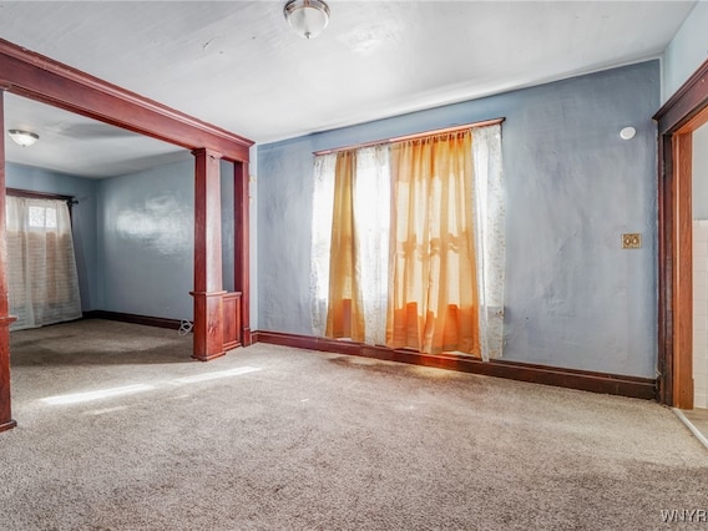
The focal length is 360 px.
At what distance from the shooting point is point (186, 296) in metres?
5.58

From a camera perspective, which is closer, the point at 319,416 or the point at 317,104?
the point at 319,416

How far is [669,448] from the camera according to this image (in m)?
2.16

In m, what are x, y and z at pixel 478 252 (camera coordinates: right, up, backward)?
(1.12, 0.12, -3.36)

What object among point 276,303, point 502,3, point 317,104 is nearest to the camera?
point 502,3

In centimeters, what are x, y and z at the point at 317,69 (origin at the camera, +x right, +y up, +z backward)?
(-29, 153, -281)

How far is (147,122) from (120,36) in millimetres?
1087

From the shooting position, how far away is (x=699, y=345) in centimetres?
279

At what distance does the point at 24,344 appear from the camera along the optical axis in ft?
14.7

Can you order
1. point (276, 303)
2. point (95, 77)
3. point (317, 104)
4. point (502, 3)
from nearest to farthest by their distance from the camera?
point (502, 3)
point (95, 77)
point (317, 104)
point (276, 303)

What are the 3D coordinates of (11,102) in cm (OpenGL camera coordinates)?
(-321, 152, -323)

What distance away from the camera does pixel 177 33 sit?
2308 mm

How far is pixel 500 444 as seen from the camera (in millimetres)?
2165

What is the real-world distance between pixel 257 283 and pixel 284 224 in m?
0.87

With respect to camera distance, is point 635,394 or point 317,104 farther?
point 317,104

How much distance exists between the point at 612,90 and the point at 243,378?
12.9ft

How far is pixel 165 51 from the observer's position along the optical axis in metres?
2.50

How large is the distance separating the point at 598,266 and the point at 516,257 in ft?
1.97

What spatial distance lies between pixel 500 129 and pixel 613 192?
3.45ft

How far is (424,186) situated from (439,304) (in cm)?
117

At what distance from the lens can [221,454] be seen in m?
1.99

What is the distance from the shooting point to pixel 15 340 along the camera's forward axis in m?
4.69

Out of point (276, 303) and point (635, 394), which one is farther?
point (276, 303)
